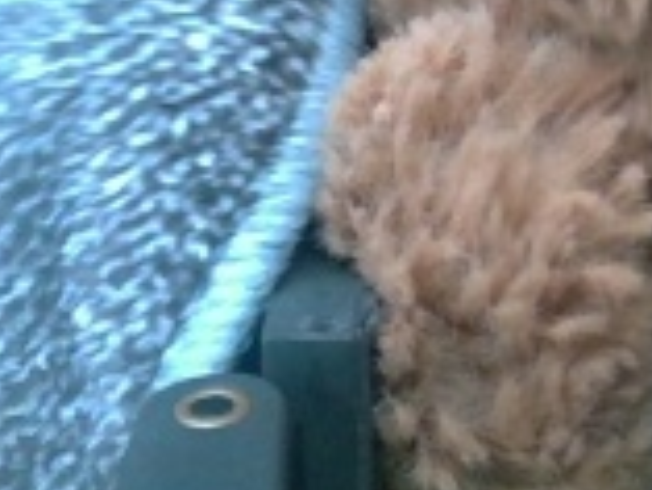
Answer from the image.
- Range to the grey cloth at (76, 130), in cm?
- Approx. 11.9 cm
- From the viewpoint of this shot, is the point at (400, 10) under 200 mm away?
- Yes
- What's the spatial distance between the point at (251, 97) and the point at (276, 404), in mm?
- Approx. 52 mm
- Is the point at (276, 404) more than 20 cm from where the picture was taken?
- No
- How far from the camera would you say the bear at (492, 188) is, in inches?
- Approx. 3.0 in
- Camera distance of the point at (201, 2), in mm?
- Approx. 118 mm
